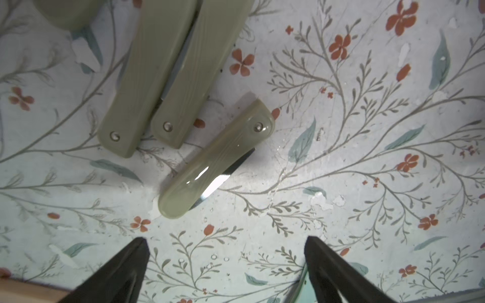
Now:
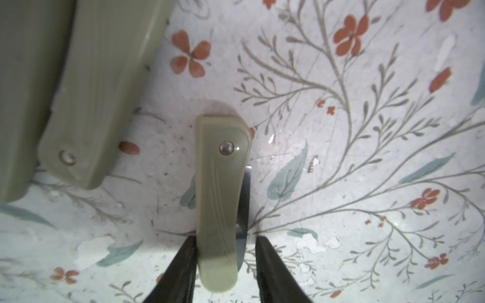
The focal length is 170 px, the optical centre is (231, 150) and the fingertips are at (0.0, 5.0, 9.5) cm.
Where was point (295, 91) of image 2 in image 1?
[306, 82]
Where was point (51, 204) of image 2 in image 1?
[143, 164]
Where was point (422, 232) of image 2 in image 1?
[410, 193]
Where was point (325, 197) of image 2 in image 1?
[330, 161]
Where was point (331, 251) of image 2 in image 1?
[337, 209]
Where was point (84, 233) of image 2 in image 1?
[160, 187]
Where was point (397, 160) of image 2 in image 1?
[381, 131]
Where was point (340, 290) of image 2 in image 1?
[348, 248]
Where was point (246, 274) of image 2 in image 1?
[271, 228]
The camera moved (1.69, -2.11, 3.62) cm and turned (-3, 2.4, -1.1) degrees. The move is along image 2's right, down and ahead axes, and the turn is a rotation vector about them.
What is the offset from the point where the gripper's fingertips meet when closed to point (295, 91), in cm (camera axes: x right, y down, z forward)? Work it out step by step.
Match in image 1: (306, 82)
Lens distortion: small, but non-square pixels can throw off triangulation
Estimated depth ≈ 6.6 cm
Right of the camera = (x - centre x) * depth / focal length = (295 - 231) * 6.6 / 170 = 2.5 cm
Down from the camera = (y - centre y) * depth / focal length = (91 - 150) * 6.6 / 170 = -2.3 cm
Offset = (right, down, depth) - fingertips = (2.5, -2.3, 6.6) - (0.0, 5.0, 9.5) = (2.5, -7.3, -2.9) cm
Between the fingers? no
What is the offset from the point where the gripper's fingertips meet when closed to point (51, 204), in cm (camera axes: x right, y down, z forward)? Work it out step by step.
Match in image 1: (143, 164)
Lens distortion: small
With the camera's turn undone = (143, 164) rotated by (3, -2.4, 1.1) degrees = (134, 153)
Parallax in x = 134 - 51 = 83 px
Pixels from centre = 134 - 231 = -97 px
Depth = (focal length * move right - pixels from centre * move ahead) / parallax = (170 * 1.69 - (-97) * 3.62) / 83 = (287.3 - (-351.14)) / 83 = 638.44 / 83 = 7.7 cm
Right of the camera = (x - centre x) * depth / focal length = (51 - 231) * 7.7 / 170 = -8.2 cm
Down from the camera = (y - centre y) * depth / focal length = (204 - 150) * 7.7 / 170 = 2.4 cm
Offset = (right, down, depth) - fingertips = (-8.2, 2.4, 7.7) - (0.0, 5.0, 9.5) = (-8.2, -2.6, -1.8) cm
Between the fingers? no
